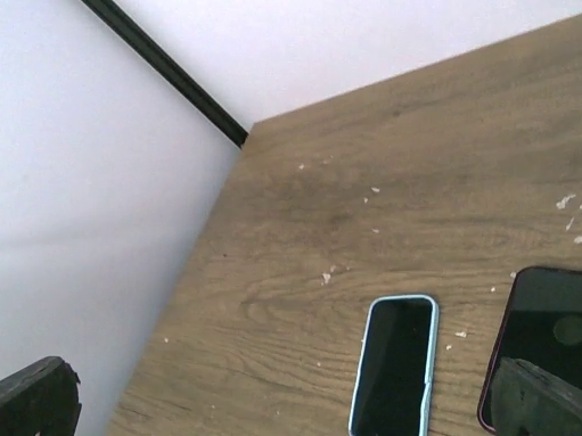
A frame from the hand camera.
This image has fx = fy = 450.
For this photo, is the surface at (580, 294) or the surface at (279, 8) closer to the camera?
Answer:
surface at (580, 294)
I need to know which of the surface at (9, 299) and the surface at (428, 252) is farther from the camera.
Answer:
surface at (9, 299)
Checking: how far is the surface at (98, 23) from the surface at (9, 299)? Answer in cm. Digits only.
Answer:
51
How far does the surface at (208, 133) sit from the surface at (580, 294)? Answer in cm. Digits only.
Answer:
77
Tell me the distance from the camera to the surface at (361, 319). Answer in cm. Digits only.
Answer:
51
Need to know the nearer one: the surface at (98, 23) or the surface at (208, 133).
Answer:
surface at (98, 23)
